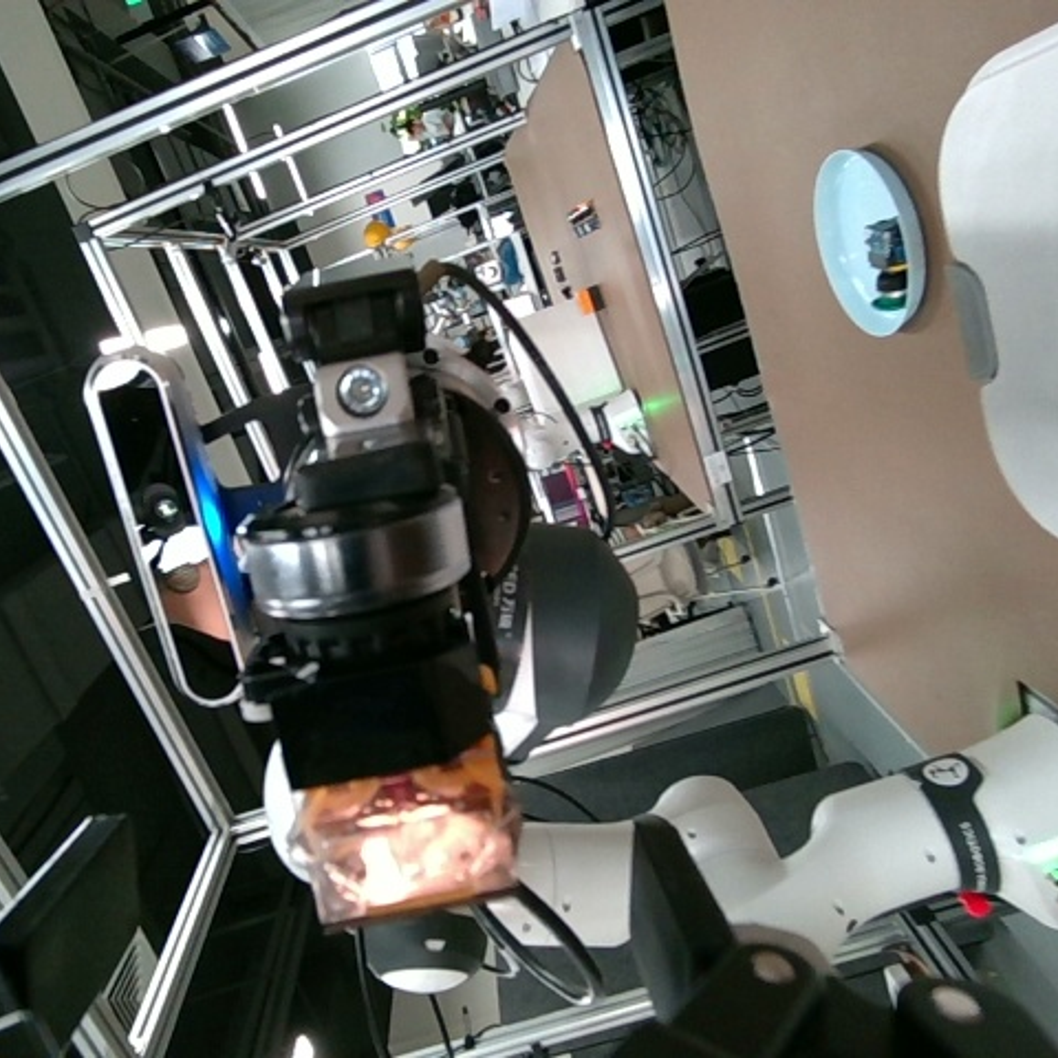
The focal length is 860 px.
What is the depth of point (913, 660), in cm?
110.6
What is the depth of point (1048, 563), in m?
0.720
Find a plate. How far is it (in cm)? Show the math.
Location: (860, 192)
Opposite edges: (852, 150), (889, 336)
Apparent span = √((889 - 852)² + (336 - 150)²) = 190 px
Real span ≈ 17.5 cm
Depth = focal length × real span / apparent span = 860 × 17.5 / 190 = 79.2 cm
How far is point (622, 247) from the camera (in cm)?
208.7
